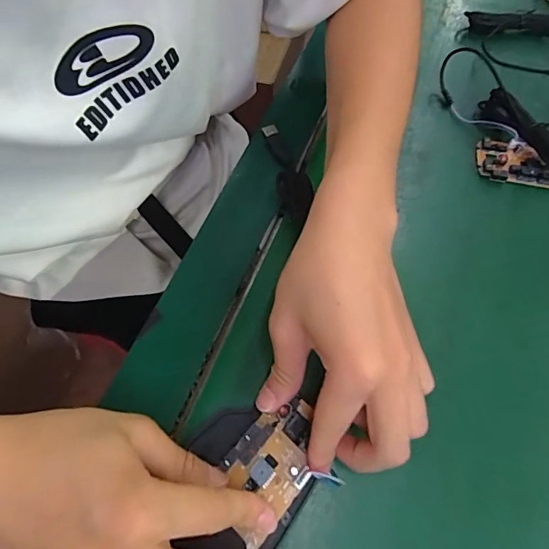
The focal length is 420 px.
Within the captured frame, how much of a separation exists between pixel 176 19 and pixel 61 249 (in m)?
0.241

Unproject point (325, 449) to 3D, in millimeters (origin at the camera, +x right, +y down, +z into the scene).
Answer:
(28, 96, 253)

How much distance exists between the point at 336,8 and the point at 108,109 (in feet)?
0.616

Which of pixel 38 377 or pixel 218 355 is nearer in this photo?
pixel 218 355

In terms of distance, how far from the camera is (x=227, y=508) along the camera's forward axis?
23.4cm

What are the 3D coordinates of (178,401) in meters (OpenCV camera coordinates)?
(-0.064, 0.082, 0.293)

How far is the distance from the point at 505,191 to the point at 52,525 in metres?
0.396

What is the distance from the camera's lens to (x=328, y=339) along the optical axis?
9.08 inches

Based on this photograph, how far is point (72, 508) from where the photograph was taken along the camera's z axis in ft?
0.684

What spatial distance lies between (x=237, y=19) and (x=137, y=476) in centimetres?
32.6

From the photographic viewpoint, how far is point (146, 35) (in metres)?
0.230

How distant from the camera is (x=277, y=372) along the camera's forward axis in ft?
0.894

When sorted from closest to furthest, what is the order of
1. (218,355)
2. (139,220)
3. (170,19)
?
(170,19) → (218,355) → (139,220)

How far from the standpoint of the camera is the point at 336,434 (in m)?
0.245

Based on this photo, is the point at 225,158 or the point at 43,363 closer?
the point at 225,158

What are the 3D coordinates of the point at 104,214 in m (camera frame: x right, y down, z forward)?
(-0.155, -0.056, 0.378)

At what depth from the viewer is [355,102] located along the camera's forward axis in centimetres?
27.2

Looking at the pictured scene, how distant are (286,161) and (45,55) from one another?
0.208m

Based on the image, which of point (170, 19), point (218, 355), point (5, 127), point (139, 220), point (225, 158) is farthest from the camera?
point (225, 158)

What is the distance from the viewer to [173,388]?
0.972ft

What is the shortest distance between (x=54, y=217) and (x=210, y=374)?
0.176 meters

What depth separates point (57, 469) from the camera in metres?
0.215

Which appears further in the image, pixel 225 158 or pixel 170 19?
pixel 225 158
